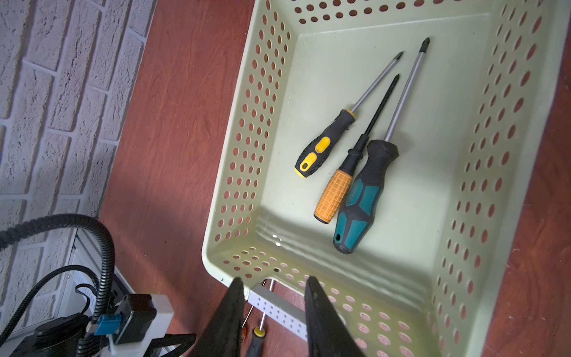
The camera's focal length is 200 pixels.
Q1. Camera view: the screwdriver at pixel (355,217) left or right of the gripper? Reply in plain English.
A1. Right for the screwdriver at pixel (355,217).

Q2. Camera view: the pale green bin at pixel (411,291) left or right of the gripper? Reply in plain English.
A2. Right for the pale green bin.

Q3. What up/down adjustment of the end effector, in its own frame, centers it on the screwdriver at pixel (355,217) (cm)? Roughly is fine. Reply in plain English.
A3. The up/down offset of the screwdriver at pixel (355,217) from the tool axis, in the gripper's frame, is 3 cm down.

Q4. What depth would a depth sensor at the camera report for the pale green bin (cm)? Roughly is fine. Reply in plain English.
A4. Approximately 18 cm.

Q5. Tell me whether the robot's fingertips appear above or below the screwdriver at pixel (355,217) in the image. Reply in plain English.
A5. The robot's fingertips appear below the screwdriver at pixel (355,217) in the image.

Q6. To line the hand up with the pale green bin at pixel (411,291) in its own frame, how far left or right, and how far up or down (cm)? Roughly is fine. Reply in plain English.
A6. Move 13 cm to the right and 9 cm down.

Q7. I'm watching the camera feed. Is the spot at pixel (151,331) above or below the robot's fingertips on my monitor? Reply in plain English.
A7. In the shot, the spot at pixel (151,331) is below the robot's fingertips.

